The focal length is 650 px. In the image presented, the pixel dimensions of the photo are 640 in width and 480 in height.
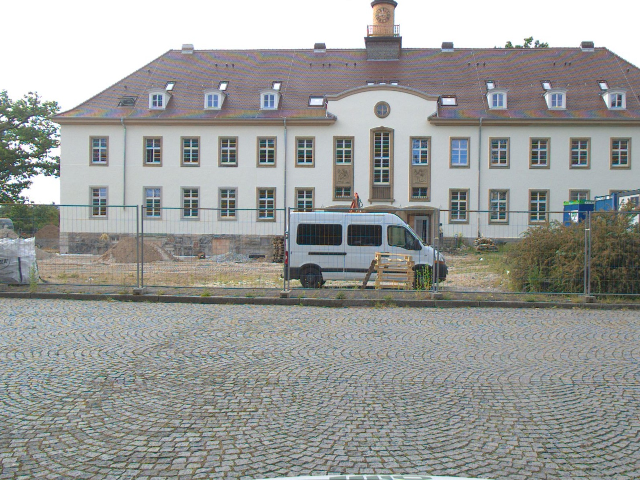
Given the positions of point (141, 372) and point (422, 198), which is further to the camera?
point (422, 198)

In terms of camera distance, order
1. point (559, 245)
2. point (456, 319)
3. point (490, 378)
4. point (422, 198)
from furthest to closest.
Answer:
1. point (422, 198)
2. point (559, 245)
3. point (456, 319)
4. point (490, 378)

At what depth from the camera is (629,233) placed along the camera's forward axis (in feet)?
51.7

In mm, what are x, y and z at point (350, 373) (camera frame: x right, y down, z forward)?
(341, 1407, 7160)

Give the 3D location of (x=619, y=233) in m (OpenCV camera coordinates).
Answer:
(7.52, -0.16, 15.91)

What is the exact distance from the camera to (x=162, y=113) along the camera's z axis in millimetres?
50953

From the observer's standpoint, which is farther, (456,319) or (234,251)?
(234,251)

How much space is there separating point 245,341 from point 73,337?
8.12ft

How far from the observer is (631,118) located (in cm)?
4627

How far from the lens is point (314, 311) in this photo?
1323 centimetres

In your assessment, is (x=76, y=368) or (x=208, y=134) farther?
(x=208, y=134)

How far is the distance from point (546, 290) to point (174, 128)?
39.6 metres

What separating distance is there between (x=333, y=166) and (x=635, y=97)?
944 inches

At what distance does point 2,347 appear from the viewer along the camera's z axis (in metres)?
8.66

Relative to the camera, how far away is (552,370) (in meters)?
7.16

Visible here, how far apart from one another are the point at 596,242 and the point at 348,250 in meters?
7.65

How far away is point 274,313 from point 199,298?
10.4 ft

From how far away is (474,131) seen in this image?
48185 mm

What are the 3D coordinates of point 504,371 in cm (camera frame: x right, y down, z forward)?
(207, 141, 718)

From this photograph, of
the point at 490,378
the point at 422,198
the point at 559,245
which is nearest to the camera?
the point at 490,378

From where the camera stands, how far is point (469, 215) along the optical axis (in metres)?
48.2

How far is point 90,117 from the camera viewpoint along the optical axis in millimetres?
50926

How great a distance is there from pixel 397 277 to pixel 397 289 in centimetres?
226
